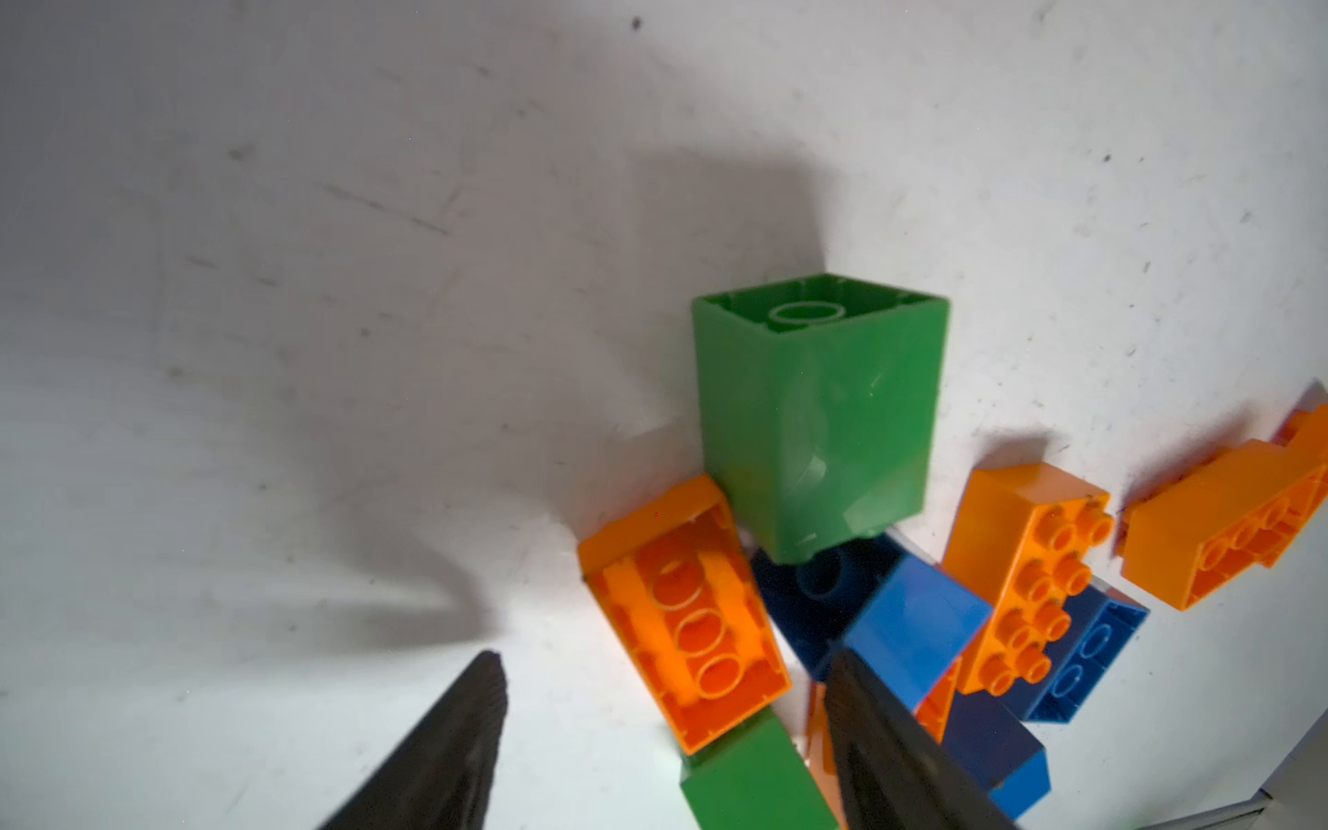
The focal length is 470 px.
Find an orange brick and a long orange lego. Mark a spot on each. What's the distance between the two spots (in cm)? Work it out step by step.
Orange brick: at (1178, 526), depth: about 16.1 cm
Long orange lego: at (666, 568), depth: about 9.8 cm
Difference across the image: about 17.8 cm
Depth difference = 16.1 - 9.8 = 6.3 cm
Straight-line distance = sqrt(difference across the image^2 + depth difference^2) = sqrt(17.8^2 + 6.3^2) = 18.9 cm
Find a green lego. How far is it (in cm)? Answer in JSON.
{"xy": [818, 353], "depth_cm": 6.8}
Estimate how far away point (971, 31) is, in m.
0.092
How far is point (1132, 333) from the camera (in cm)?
14.1
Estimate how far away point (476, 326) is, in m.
0.082
